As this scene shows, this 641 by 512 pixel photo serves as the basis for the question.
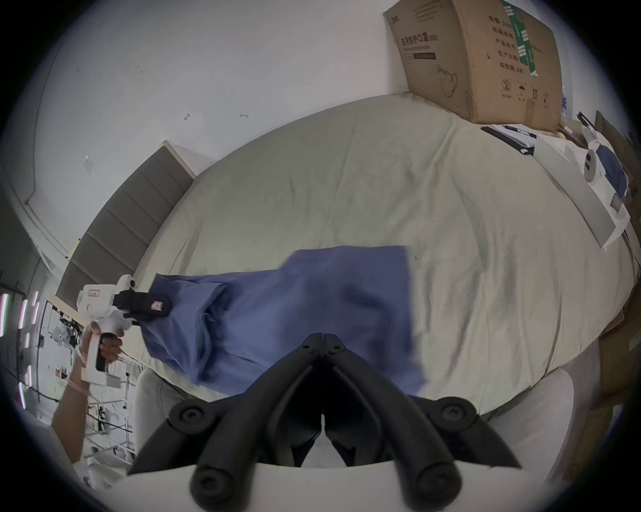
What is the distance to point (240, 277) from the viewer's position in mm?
293

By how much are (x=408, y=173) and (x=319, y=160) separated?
0.747 ft

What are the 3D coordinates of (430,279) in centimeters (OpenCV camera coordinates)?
(12.6, 2.6, 19.3)

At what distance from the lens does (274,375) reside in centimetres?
6.5

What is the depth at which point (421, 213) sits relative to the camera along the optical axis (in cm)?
24.4

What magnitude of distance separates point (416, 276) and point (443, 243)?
0.198 feet

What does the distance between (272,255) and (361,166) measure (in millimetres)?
252

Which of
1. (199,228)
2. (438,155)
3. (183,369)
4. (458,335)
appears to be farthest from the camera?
(199,228)

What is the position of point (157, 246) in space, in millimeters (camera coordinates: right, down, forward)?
(-706, -42, 625)

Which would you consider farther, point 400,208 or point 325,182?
point 325,182

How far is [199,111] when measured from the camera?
2.530 ft

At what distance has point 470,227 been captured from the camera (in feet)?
0.668

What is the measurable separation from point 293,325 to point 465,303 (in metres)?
0.195

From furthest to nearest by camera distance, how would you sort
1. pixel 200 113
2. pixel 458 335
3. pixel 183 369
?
pixel 200 113
pixel 183 369
pixel 458 335

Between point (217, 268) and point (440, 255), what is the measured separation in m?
0.379

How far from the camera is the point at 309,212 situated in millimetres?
330

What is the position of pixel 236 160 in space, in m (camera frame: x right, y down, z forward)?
(-0.406, -0.463, 0.788)

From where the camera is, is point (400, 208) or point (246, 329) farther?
point (400, 208)

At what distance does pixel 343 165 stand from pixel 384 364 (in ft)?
1.255

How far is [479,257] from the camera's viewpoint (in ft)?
0.589

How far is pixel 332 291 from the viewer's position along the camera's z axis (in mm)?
216

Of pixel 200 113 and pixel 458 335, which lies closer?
pixel 458 335

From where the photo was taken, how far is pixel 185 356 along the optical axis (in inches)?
8.74
